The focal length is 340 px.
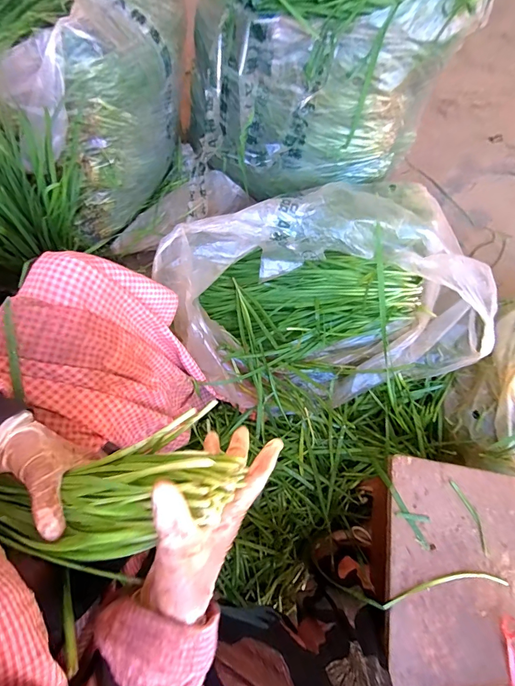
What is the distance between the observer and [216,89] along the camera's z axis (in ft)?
2.203

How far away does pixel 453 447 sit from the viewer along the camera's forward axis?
645mm

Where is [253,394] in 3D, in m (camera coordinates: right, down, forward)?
(-0.010, 0.111, 0.726)

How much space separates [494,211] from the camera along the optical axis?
1.035 metres

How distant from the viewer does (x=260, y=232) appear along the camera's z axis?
0.633 m

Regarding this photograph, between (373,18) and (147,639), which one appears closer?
(147,639)

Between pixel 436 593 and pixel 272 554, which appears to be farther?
pixel 272 554

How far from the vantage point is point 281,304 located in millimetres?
729

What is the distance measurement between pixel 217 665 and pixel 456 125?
148.9cm

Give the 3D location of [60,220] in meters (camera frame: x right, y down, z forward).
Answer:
(-0.356, -0.221, 0.608)

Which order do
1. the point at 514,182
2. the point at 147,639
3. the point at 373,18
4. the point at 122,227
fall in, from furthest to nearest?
the point at 514,182 > the point at 122,227 > the point at 373,18 > the point at 147,639

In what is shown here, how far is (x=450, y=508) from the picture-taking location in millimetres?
472

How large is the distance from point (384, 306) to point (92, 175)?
24.63 inches

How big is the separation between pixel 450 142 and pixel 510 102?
297 millimetres

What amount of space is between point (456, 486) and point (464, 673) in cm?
20.7

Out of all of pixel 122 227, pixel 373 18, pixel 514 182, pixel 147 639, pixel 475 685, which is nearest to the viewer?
pixel 147 639

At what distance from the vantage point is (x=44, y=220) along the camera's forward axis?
1.943 ft

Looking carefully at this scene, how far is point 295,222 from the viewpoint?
0.635 metres

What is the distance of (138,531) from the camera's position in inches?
9.74

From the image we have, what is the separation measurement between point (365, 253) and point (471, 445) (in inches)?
15.33

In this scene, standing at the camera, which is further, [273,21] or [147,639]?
[273,21]

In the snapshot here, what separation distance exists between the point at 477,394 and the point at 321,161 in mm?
570

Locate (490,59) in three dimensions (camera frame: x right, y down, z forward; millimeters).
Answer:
(798, -977, 1281)
